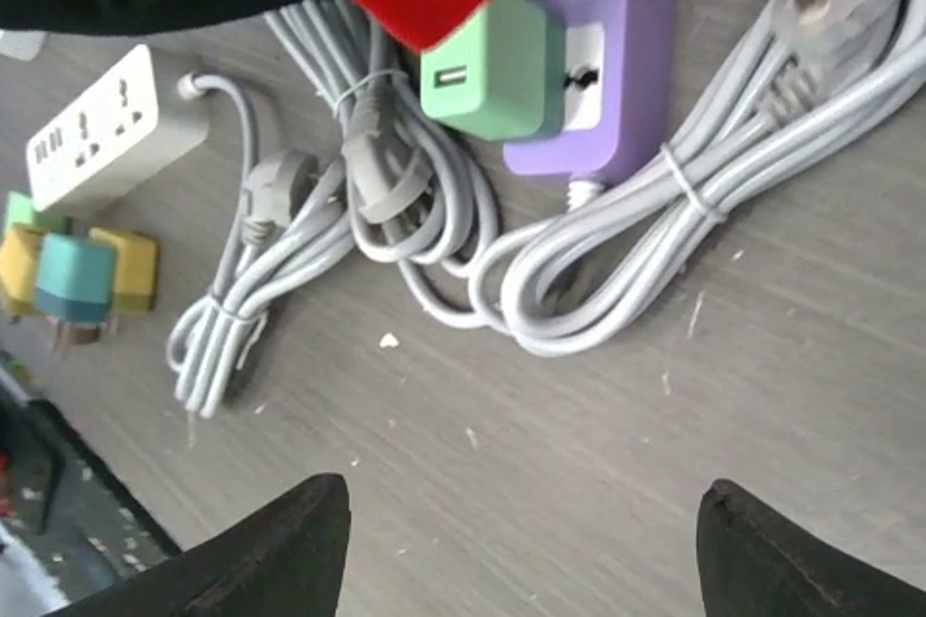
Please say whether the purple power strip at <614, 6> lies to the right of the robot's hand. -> Yes
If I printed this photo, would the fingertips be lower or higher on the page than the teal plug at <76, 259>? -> Lower
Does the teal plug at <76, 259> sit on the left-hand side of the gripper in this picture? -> Yes
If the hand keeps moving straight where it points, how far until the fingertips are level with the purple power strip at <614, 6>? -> 184 millimeters
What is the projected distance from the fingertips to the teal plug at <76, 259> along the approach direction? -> 271 millimeters
